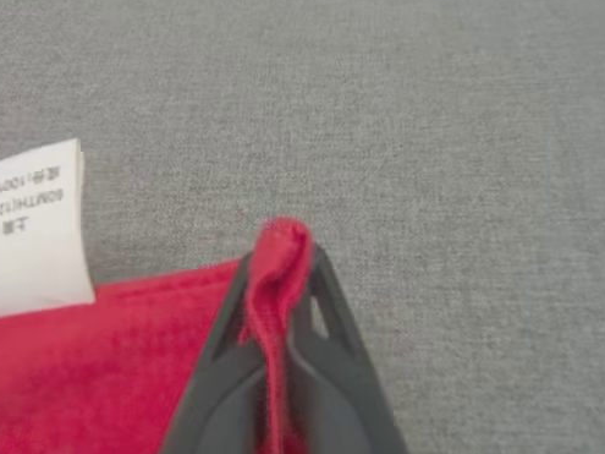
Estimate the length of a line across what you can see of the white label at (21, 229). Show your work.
True span ~ 3.1 cm
Edges: (15, 156), (29, 310)
Span in the image = sqrt((29 - 15)**2 + (310 - 156)**2) = 155 px
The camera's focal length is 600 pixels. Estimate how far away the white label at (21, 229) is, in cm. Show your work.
Depth = focal length * true span / span in the image = 600 * 3.1 / 155 = 12.0 cm
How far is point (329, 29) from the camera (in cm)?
21.2
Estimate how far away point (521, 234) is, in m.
0.148
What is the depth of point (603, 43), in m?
0.191
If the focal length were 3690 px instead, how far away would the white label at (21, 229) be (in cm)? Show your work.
Depth = focal length * true span / span in the image = 3690 * 3.1 / 155 = 73.8 cm
